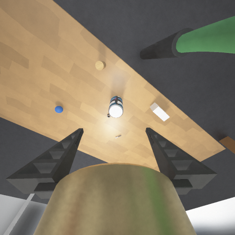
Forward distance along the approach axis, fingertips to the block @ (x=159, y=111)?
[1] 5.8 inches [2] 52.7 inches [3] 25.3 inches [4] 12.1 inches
[4]
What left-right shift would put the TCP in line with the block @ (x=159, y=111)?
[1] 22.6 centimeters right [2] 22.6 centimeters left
[1]
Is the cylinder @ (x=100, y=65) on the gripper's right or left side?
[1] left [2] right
[1]
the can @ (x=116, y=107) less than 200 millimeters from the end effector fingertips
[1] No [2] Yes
[1]
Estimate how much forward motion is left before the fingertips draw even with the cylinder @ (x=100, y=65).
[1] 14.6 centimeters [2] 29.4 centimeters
[2]
